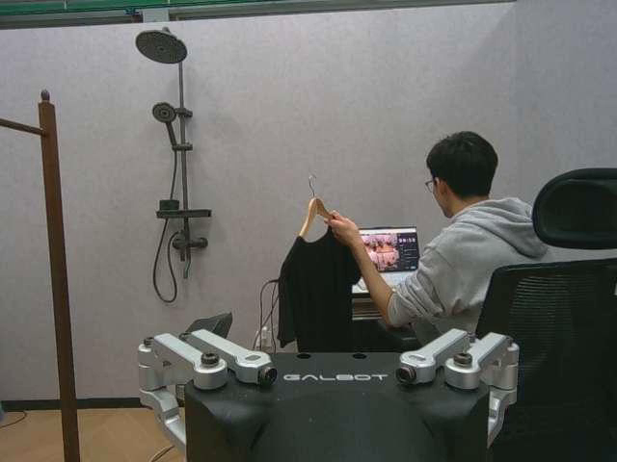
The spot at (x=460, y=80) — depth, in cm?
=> 205
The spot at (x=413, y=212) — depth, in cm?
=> 209
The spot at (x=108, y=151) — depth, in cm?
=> 214
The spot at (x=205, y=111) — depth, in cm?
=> 211
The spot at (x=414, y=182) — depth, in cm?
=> 208
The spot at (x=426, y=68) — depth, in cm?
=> 206
